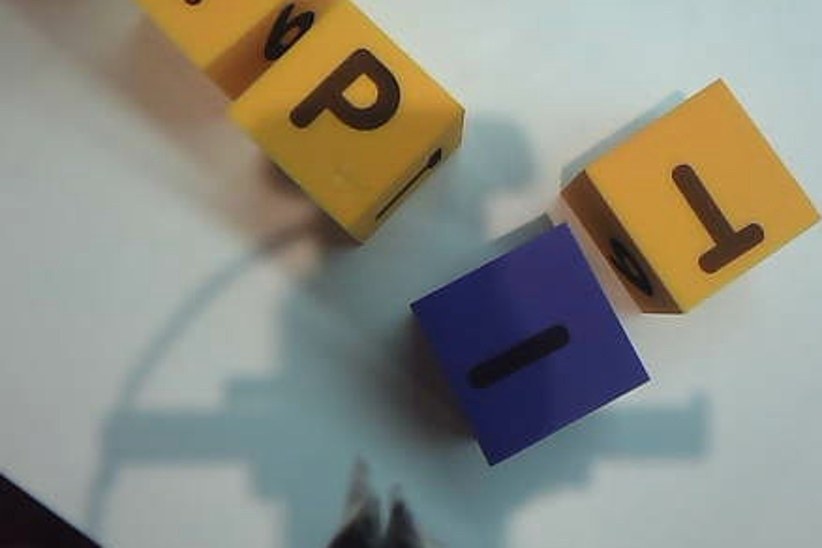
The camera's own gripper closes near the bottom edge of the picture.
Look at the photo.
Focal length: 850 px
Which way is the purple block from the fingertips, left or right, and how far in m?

right 0.026

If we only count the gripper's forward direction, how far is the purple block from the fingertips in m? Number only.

0.121

